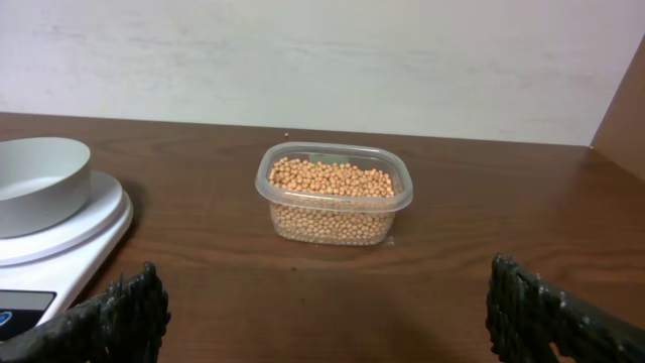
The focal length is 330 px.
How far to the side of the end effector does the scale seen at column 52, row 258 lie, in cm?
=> The side-to-side move that centers the gripper on the scale seen at column 52, row 258 is 23 centimetres left.
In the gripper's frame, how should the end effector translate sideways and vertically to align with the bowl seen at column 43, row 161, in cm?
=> Aligning the claw with the bowl seen at column 43, row 161 in the end effector's frame takes 29 centimetres left and 5 centimetres down.
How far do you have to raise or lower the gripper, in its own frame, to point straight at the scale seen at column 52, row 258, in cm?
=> The TCP, moving up or down in the end effector's frame to center on the scale seen at column 52, row 258, needs to go 11 centimetres down.
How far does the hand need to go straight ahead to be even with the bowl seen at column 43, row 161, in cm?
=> In the pointing direction, the distance still to close between the jaws and the bowl seen at column 43, row 161 is 24 centimetres.
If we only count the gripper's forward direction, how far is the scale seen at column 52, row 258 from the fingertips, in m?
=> The along-axis distance from the fingertips to the scale seen at column 52, row 258 works out to 0.15 metres.
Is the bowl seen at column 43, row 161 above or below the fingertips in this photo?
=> In the photo, the bowl seen at column 43, row 161 is above the fingertips.
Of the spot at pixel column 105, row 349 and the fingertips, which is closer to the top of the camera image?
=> The fingertips are closer to the top edge than the spot at pixel column 105, row 349.
